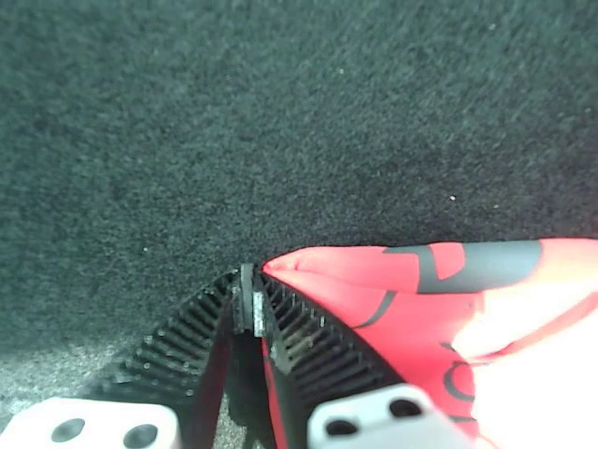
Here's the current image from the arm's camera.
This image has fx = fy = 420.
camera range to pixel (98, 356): 0.13 meters
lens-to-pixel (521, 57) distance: 0.10 meters
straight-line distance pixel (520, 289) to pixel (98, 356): 0.13 meters
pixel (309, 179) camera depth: 0.11 meters
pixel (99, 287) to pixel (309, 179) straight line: 0.07 meters
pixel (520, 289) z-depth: 0.12 meters
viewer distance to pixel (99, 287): 0.12 meters
